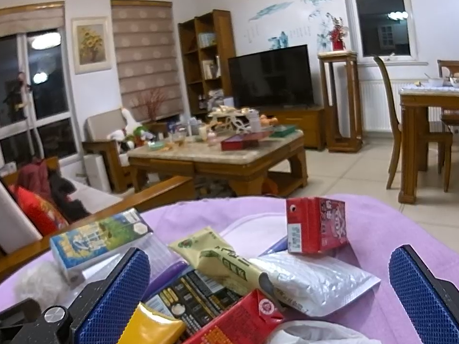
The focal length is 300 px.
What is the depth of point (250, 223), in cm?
39.8
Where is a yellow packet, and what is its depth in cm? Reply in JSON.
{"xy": [150, 334], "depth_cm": 18.4}
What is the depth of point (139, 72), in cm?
377.5
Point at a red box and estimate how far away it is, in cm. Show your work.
Pixel: (316, 225)
Edge pixels: (315, 197), (318, 252)
Apparent span = √((318 − 315)² + (252 − 197)²) = 55 px
Real span ≈ 4.6 cm
Depth = focal length × real span ÷ apparent span = 300 × 4.6 ÷ 55 = 25.1 cm
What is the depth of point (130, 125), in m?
3.398
